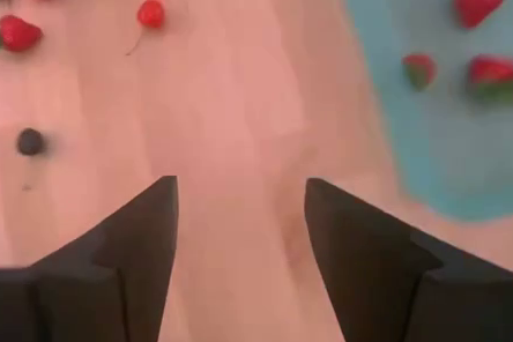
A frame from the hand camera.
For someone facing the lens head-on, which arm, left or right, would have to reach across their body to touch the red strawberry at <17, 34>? left
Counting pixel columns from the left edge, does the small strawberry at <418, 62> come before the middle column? no
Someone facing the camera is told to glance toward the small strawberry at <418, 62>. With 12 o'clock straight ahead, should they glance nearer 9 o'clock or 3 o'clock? 9 o'clock
